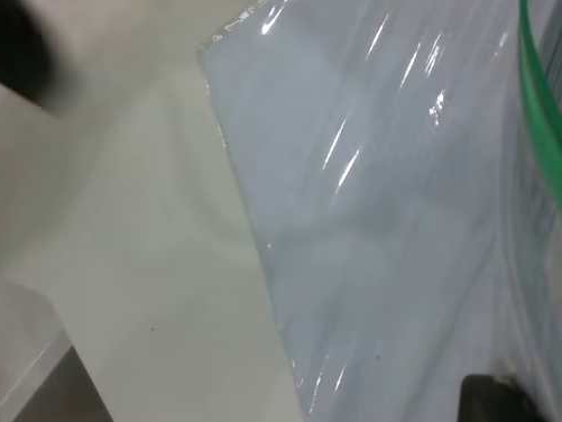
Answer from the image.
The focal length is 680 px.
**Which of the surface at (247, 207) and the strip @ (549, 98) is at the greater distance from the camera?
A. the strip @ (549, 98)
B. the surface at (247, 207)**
B. the surface at (247, 207)

